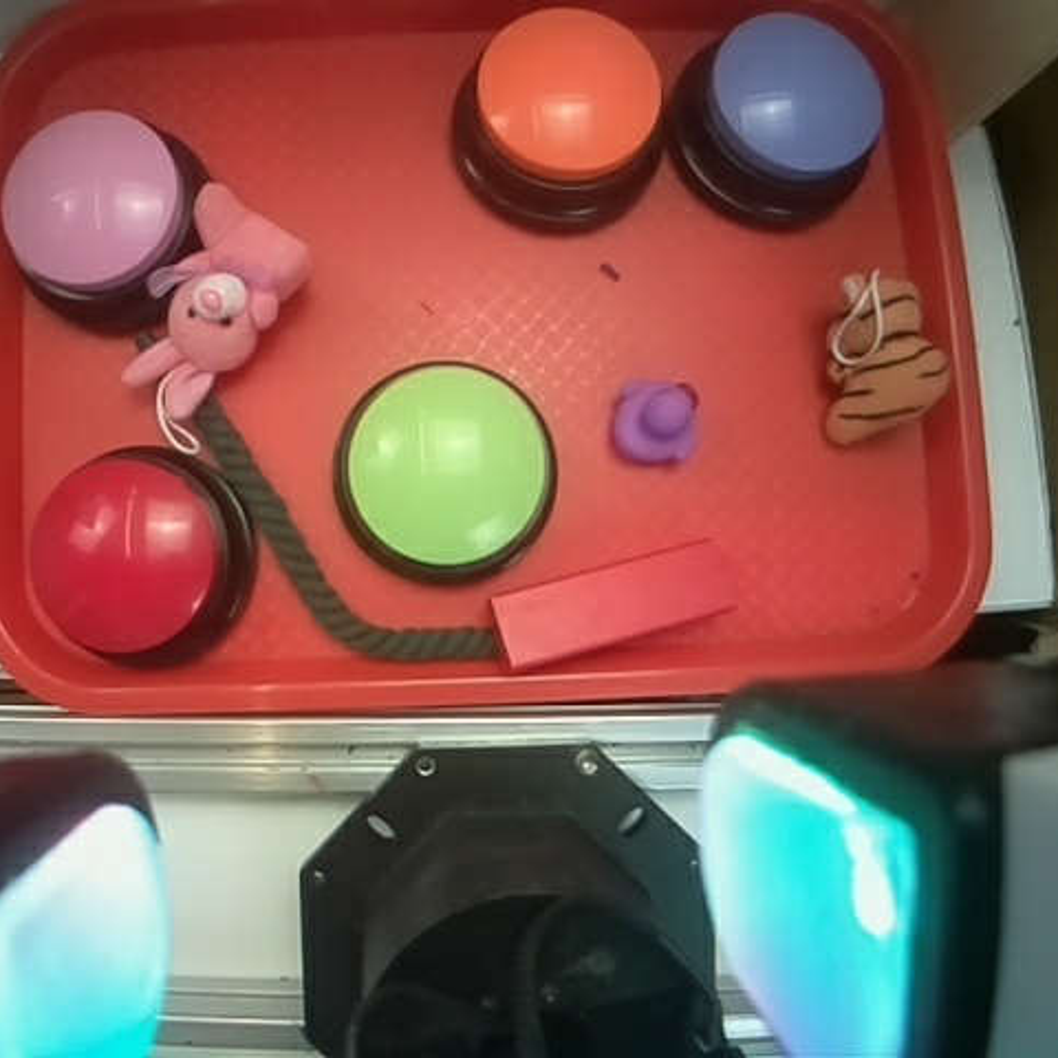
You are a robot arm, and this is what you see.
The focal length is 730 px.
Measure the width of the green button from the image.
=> The real-world width of the green button is close to 0.080 m.
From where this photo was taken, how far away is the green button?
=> From the viewpoint of this photo, the green button is 0.262 m away.
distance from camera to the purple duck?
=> Relative to the camera, the purple duck sits at a depth of 0.271 m.
